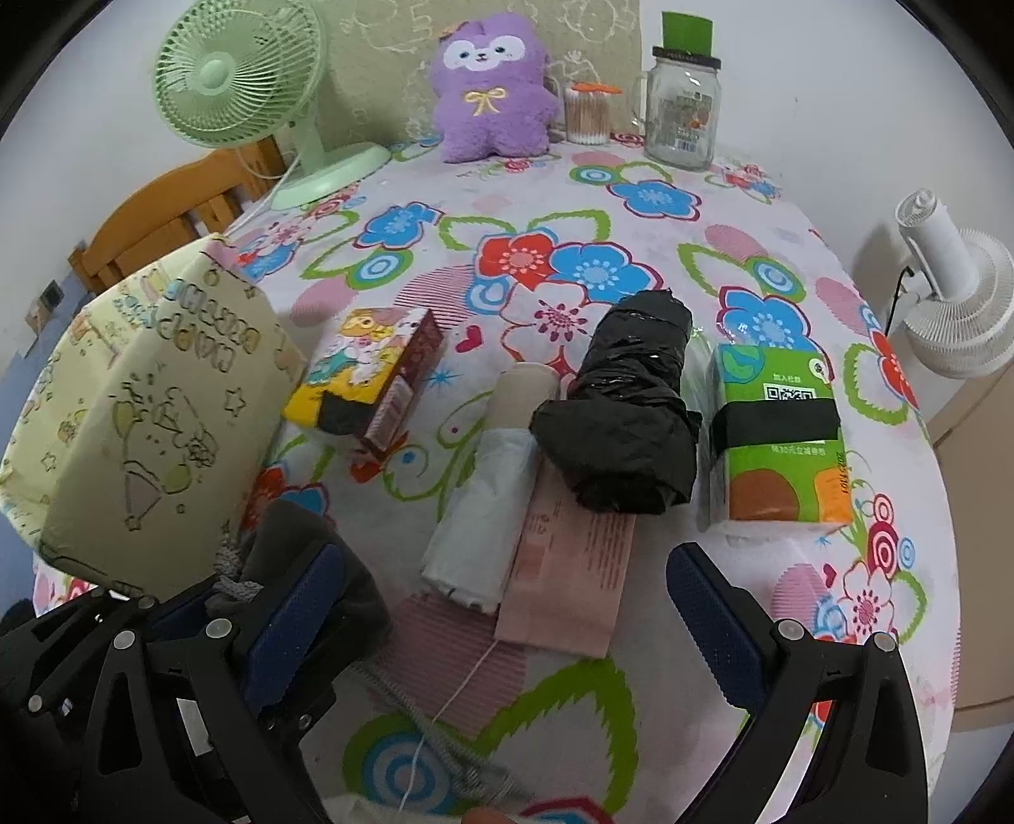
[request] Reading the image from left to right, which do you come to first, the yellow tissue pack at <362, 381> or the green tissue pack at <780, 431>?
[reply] The yellow tissue pack
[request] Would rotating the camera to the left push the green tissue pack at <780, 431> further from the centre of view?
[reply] Yes
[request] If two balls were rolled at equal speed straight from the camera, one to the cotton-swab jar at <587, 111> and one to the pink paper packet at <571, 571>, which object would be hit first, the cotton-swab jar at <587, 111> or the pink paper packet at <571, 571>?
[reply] The pink paper packet
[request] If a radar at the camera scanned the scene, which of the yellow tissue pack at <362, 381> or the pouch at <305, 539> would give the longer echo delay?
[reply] The yellow tissue pack
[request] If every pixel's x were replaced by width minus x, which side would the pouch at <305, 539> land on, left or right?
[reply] Right
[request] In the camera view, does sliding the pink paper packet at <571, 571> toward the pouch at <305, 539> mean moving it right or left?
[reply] Left
